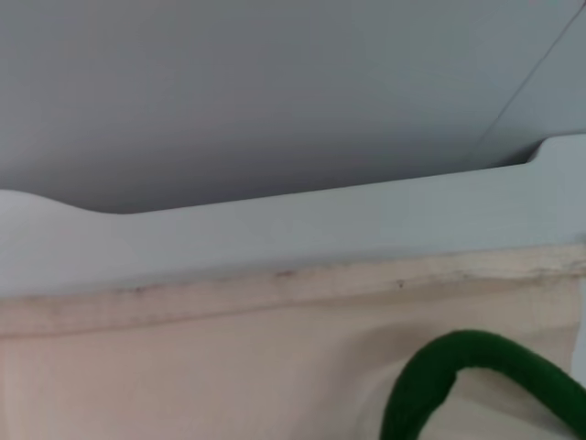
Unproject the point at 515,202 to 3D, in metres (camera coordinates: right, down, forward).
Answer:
(0.152, -0.013, 0.372)

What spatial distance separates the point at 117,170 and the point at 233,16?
0.477 ft

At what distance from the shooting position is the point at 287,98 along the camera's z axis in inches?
12.67

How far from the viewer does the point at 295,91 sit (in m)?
0.317

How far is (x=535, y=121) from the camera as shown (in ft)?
1.199

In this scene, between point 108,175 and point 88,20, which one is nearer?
point 88,20

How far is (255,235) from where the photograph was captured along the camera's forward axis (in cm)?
35.8

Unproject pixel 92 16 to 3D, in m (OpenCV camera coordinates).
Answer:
(-0.089, -0.094, 0.256)

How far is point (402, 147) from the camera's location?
37.9 cm

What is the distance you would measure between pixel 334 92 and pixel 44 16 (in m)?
0.153

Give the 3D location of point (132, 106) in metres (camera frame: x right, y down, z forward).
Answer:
(-0.086, -0.064, 0.312)

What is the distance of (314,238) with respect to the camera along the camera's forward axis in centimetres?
35.6

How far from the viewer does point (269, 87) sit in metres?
0.312

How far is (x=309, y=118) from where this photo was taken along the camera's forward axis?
33.9 cm

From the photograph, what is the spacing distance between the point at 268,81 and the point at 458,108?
0.398 feet

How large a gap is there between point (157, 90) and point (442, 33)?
0.500 ft

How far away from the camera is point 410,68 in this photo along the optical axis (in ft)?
1.014

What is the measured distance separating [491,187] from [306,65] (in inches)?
6.19

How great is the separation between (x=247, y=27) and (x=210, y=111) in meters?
0.061

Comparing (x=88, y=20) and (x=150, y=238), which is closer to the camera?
(x=88, y=20)
